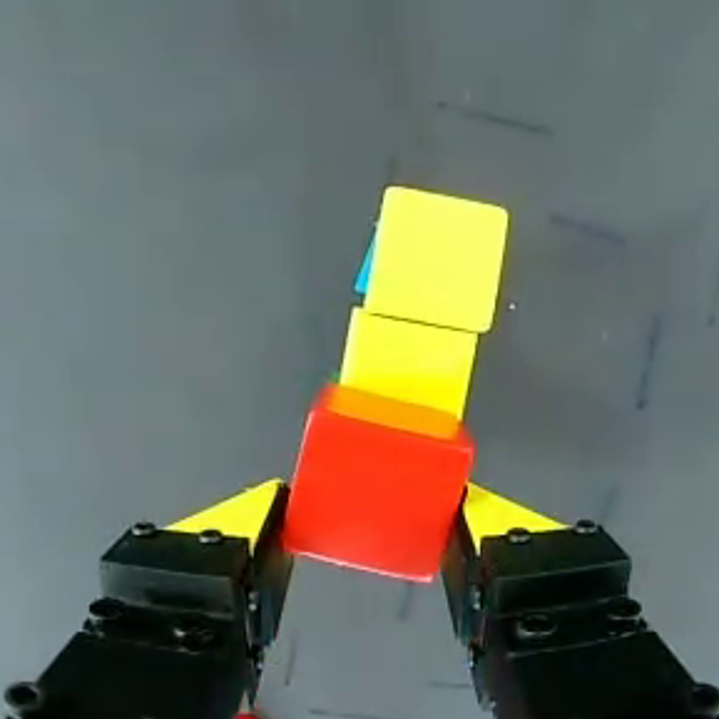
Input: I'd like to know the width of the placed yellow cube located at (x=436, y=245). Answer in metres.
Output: That'd be about 0.030 m.
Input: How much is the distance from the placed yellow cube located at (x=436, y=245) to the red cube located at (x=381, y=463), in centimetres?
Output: approx 5.4 cm
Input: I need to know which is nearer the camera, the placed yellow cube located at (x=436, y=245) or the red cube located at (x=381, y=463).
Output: The red cube, by the look of it.
